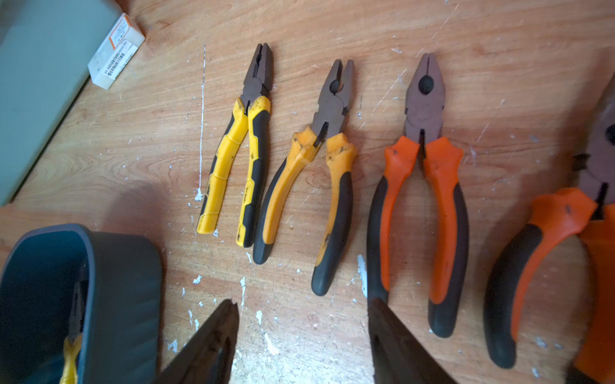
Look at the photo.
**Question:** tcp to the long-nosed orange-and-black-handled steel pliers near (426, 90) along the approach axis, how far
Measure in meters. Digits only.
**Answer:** 0.095

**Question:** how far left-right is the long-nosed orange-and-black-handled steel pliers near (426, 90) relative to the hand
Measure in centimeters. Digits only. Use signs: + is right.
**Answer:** 8.3

